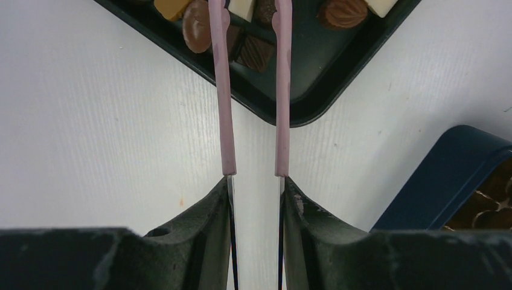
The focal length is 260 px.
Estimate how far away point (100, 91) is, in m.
0.223
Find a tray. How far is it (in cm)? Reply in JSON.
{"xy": [331, 54], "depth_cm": 21.7}
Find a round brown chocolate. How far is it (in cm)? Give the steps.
Location: (342, 13)
Opposite edges: (317, 14), (366, 14)
Size in the image = 366 - 317 = 49 px
True size ~ 3.7 cm
Depth = focal length * true size / size in the image = 260 * 3.7 / 49 = 19.6 cm
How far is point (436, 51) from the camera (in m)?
0.221
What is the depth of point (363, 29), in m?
0.206
